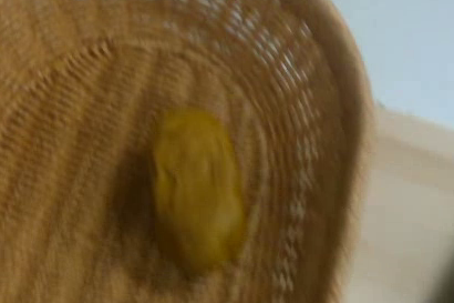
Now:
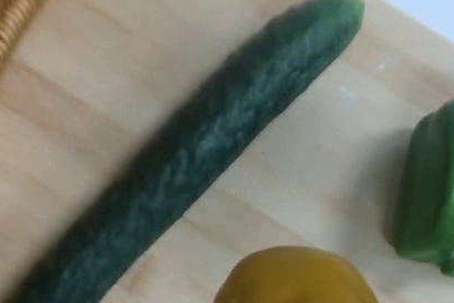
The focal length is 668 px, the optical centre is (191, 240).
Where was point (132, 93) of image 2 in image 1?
[395, 300]
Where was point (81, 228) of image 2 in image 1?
out of view
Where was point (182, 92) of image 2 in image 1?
[436, 291]
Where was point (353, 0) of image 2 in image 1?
out of view
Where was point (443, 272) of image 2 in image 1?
out of view
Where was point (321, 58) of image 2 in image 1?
out of view
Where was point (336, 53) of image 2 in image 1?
out of view
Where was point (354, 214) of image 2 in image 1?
out of view
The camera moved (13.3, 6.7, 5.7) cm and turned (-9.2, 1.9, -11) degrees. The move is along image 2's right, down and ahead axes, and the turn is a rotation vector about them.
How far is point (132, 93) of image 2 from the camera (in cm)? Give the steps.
Match in image 1: (395, 300)
Lens distortion: small
Without the rotation = (395, 300) rotated by (9.2, -1.9, 11) degrees = (365, 228)
Parallax in x = 365 - 132 = 233 px
Pixels from centre = 365 - 191 = 174 px
Depth = (focal length · move right - pixels from centre · move ahead) / parallax = (668 · 13.3 - 174 · 5.7) / 233 = (8884.4 - 991.8) / 233 = 7892.6 / 233 = 33.9 cm
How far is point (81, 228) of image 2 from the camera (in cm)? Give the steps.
Match in image 1: out of view, so can't triangulate
Depth by eye ≈ 30.9 cm
